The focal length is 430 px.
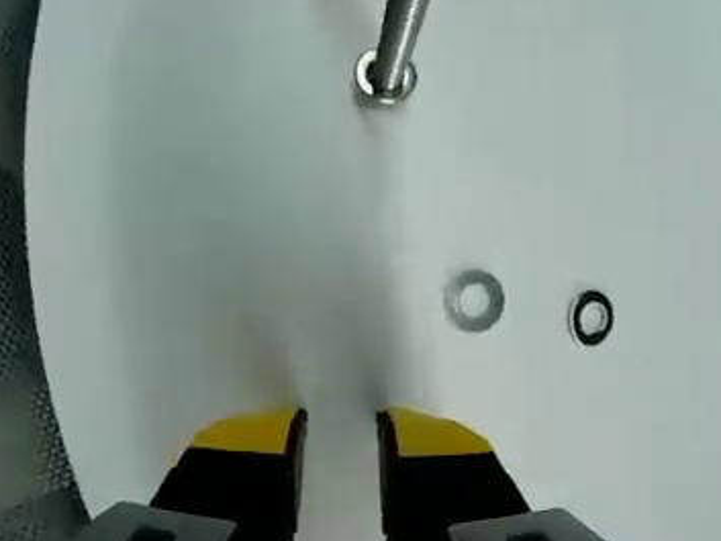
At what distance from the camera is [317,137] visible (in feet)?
0.43

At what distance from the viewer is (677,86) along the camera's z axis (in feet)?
0.48

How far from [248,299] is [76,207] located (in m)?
0.07

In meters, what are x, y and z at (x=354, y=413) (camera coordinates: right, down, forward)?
(-0.001, 0.045, 0.130)

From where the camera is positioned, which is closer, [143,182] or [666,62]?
[143,182]

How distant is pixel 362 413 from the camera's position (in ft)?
0.43

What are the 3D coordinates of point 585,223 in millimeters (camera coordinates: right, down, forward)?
(80, -15, 139)

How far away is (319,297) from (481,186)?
0.06 metres

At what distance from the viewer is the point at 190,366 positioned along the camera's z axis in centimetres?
12.6

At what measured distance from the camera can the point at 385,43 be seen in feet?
0.34

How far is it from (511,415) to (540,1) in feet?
0.52

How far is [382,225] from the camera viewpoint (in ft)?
0.43

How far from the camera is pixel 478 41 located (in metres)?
0.14

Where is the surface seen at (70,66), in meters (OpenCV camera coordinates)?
(-0.111, -0.077, 0.125)

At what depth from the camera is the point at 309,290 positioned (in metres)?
0.13

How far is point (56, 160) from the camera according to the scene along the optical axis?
123mm

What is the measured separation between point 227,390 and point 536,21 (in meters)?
0.18

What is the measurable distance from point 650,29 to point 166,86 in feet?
0.70

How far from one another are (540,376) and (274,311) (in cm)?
9.0
